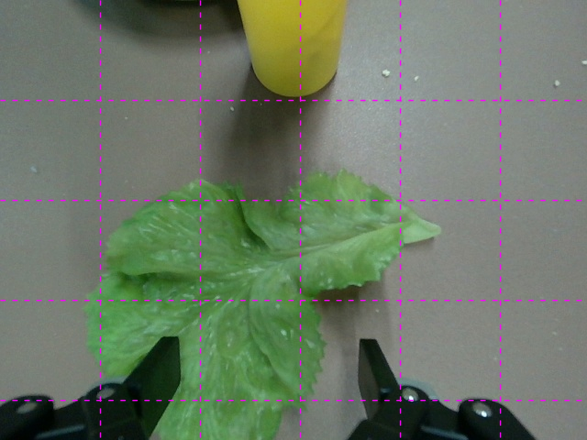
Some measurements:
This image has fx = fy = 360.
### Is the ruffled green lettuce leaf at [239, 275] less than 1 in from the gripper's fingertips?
no

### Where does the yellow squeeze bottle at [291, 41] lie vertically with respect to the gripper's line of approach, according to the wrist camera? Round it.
5 in up

